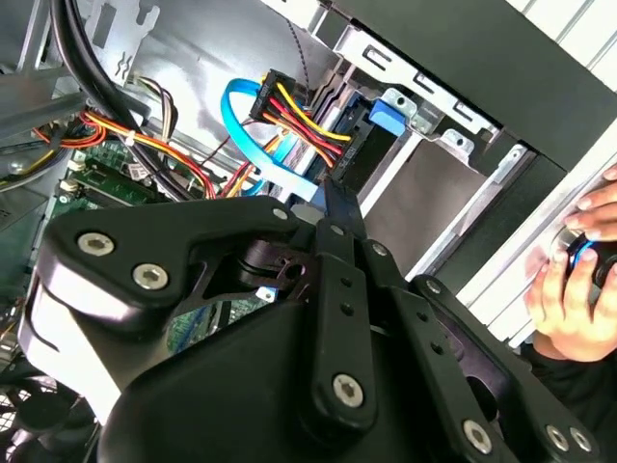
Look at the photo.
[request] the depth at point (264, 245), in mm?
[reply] Point (264, 245) sits 111 millimetres from the camera.
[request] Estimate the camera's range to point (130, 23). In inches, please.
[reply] The camera is separated from point (130, 23) by 9.3 inches.
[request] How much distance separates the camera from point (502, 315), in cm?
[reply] Seen from the camera, point (502, 315) lies at a depth of 43.7 centimetres.
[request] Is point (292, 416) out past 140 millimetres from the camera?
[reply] No.
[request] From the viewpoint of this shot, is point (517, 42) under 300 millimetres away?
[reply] Yes.
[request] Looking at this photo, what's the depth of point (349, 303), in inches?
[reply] Seen from the camera, point (349, 303) lies at a depth of 3.4 inches.
